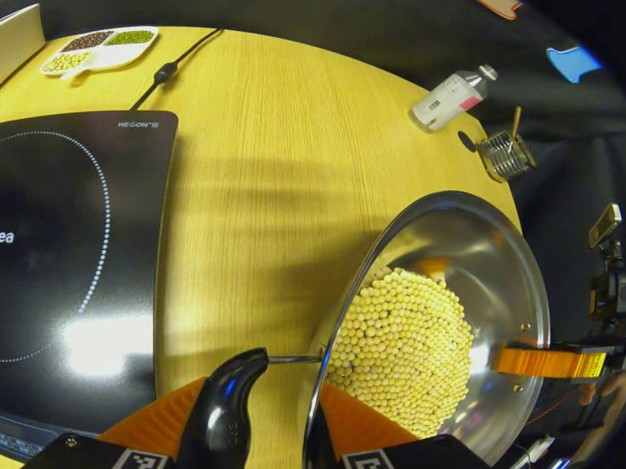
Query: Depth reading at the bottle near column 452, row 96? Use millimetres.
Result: 363mm.
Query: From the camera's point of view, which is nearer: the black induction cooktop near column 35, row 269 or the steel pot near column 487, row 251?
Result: The black induction cooktop.
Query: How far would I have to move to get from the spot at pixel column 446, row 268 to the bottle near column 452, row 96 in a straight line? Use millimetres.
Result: 328mm.
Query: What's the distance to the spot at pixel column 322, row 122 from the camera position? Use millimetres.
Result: 341mm.
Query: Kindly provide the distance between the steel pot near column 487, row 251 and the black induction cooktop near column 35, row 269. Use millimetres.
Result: 354mm.
